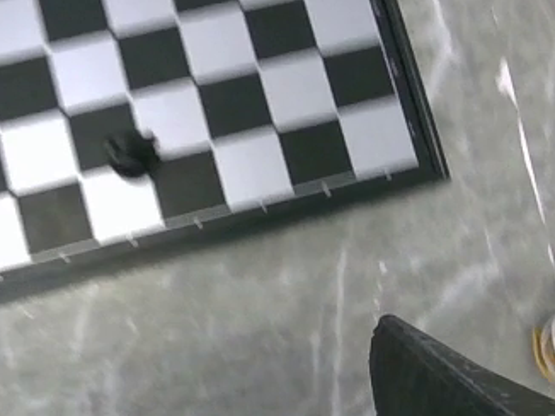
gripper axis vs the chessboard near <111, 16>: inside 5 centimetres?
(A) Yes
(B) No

(B) No

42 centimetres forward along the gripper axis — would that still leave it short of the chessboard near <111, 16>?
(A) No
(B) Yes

(A) No

